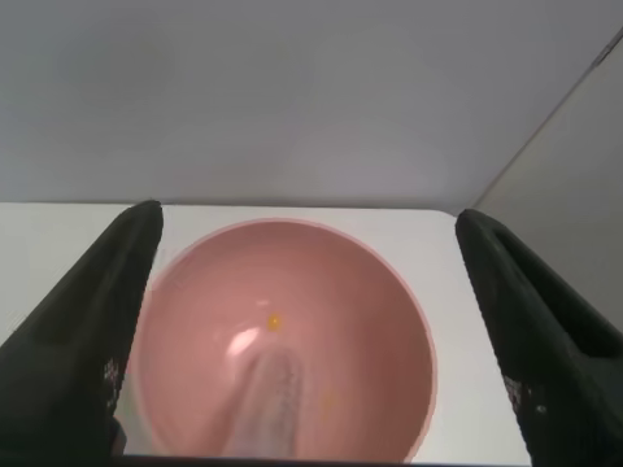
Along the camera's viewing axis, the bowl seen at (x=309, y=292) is 0.272m out.
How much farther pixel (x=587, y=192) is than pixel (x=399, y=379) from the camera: 0.104m.
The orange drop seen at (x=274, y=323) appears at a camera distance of 0.273m.
